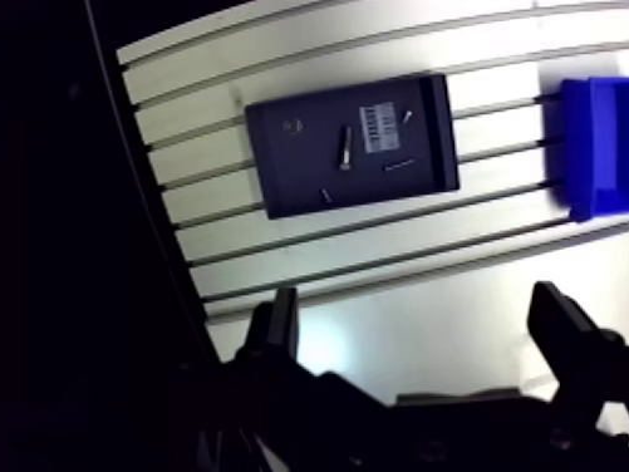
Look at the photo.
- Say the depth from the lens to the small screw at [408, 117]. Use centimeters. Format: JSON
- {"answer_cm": 49.5}
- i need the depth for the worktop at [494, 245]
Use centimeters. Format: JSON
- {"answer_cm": 54.7}
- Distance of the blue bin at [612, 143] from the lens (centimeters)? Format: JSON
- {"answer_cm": 49.0}
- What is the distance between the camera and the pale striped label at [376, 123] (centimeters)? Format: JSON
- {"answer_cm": 50.1}
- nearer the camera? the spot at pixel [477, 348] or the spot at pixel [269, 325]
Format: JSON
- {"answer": "spot at pixel [269, 325]"}
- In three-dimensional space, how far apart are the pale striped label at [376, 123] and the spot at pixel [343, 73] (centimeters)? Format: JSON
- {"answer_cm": 6.4}
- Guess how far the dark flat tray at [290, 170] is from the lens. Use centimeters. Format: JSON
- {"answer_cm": 52.5}
